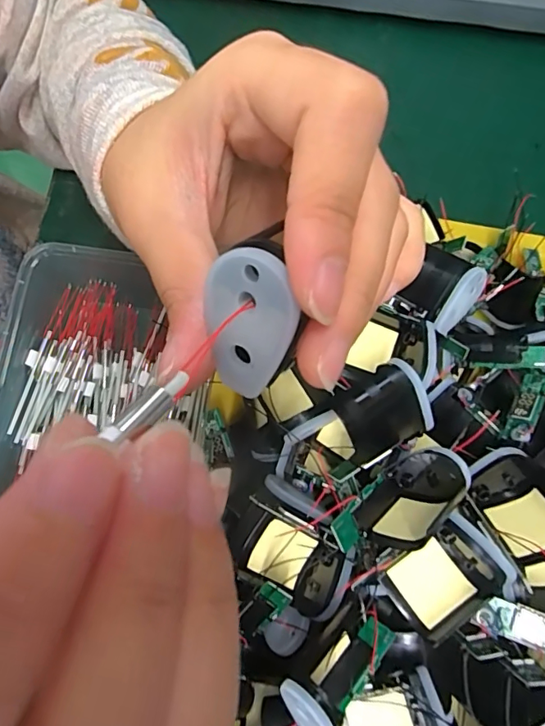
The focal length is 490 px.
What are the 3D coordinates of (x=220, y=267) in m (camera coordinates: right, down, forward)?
(-0.011, -0.020, 0.103)

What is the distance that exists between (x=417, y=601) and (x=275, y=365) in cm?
14.7

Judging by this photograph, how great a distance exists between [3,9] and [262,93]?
20.5 centimetres

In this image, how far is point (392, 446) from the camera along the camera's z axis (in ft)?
0.73

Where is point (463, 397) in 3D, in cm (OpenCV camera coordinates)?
(9.9, 1.7, 26.6)

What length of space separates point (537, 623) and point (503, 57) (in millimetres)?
357

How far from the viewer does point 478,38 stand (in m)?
0.35

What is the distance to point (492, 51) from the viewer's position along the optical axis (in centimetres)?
35.0

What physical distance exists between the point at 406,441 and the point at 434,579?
0.06 meters

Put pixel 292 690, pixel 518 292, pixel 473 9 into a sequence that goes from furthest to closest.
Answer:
pixel 473 9
pixel 518 292
pixel 292 690

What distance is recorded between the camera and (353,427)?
0.682ft

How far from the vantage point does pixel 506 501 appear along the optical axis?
23.1 centimetres

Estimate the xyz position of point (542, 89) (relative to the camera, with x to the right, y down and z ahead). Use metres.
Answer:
(0.191, -0.196, 0.356)

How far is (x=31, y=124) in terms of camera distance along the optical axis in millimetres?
272

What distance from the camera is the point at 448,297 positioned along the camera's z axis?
0.800 feet

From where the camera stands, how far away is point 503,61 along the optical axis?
352 mm

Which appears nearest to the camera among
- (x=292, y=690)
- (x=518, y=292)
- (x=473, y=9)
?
(x=292, y=690)

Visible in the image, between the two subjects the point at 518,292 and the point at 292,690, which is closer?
the point at 292,690

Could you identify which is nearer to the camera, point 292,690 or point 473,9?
point 292,690

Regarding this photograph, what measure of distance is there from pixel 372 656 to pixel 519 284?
199 mm

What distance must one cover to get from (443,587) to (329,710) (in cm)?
6.6

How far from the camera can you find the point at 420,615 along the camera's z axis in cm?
20.4
